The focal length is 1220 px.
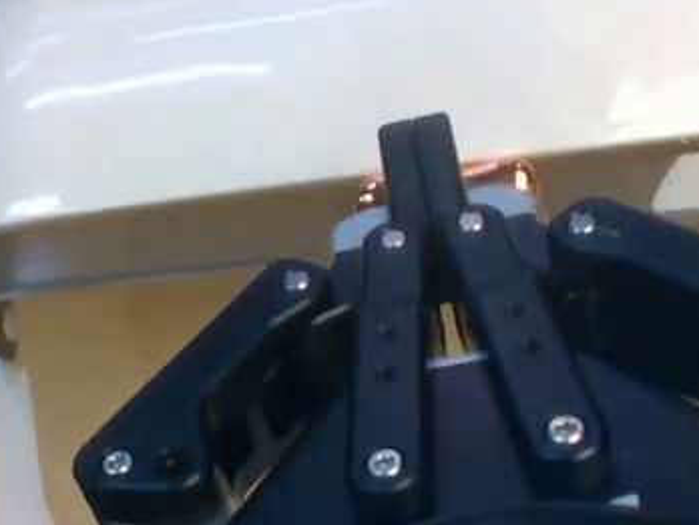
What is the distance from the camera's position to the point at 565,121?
297 mm

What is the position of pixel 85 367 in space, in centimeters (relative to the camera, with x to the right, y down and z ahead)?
(-10.3, 4.1, 46.9)

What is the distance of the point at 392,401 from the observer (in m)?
0.151

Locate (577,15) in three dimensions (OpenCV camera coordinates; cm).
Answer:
(5.4, -5.9, 30.6)

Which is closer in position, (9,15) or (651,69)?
(651,69)

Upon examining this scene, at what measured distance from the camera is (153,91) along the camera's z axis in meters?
0.313

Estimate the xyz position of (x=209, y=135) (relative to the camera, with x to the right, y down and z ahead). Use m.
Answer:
(-0.035, -0.032, 0.307)

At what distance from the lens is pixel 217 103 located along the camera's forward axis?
30.9 cm

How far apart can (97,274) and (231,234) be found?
0.132ft

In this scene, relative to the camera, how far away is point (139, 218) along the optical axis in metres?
0.309

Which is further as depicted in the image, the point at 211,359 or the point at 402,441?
the point at 211,359

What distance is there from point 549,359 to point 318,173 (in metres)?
0.154

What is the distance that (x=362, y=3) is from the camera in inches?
12.35

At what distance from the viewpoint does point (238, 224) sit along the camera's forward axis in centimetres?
31.1

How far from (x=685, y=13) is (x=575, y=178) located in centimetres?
4.6

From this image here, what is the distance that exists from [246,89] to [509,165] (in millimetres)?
68

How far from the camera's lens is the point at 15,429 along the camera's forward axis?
1.357 feet

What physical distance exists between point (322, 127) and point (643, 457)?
0.560ft

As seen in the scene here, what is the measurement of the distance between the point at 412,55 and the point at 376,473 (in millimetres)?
182

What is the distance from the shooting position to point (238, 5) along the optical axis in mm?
319

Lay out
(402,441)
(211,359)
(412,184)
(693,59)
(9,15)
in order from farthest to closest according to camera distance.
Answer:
(9,15) → (693,59) → (412,184) → (211,359) → (402,441)

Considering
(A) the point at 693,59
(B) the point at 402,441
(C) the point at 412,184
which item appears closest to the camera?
(B) the point at 402,441

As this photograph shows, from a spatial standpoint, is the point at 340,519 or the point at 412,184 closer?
the point at 340,519
